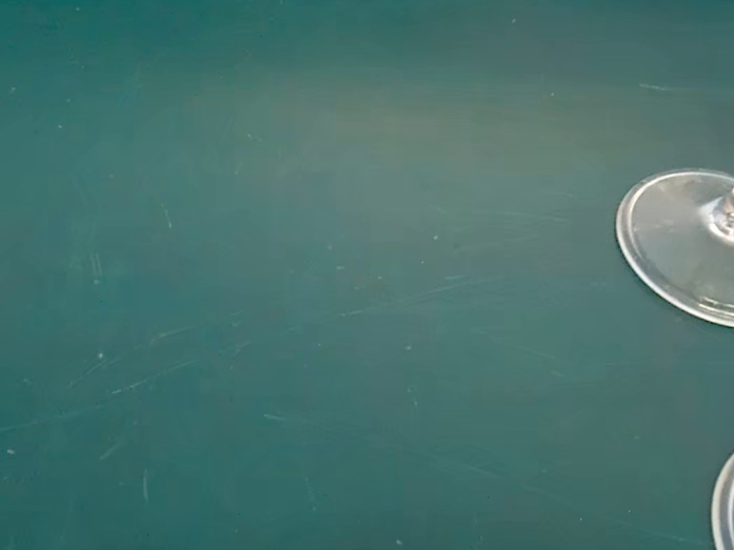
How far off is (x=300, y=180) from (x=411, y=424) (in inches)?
3.96

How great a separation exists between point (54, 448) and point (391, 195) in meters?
0.135

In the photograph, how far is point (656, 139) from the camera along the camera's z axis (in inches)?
11.25

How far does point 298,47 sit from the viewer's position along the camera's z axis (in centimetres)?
31.3

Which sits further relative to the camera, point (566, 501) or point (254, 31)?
point (254, 31)

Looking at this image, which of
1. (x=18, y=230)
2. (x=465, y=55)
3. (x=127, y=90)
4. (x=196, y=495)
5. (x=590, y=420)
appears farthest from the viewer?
(x=465, y=55)

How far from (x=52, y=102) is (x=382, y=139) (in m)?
0.129

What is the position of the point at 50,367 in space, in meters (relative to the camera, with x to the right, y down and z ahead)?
(-0.092, 0.026, 0.201)

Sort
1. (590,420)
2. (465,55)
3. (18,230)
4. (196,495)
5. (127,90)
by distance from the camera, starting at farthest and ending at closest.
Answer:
(465,55) > (127,90) > (18,230) > (590,420) > (196,495)

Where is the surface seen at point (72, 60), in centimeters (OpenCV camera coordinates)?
(-12.2, -8.1, 29.7)

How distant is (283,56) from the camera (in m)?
0.307

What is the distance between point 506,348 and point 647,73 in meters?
0.163

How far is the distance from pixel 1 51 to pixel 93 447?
188 mm

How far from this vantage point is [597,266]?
23.9cm

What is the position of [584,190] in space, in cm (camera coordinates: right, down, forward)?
(7.9, -2.7, 26.4)

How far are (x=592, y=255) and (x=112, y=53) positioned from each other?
0.208 meters

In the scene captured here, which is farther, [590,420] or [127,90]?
[127,90]

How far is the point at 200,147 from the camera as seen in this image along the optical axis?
0.267 meters

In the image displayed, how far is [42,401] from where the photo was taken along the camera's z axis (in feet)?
0.634

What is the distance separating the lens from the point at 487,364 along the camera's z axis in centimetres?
21.1

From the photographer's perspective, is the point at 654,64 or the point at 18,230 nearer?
the point at 18,230

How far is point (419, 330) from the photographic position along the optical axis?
21.8 centimetres

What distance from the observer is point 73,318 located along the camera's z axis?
213mm
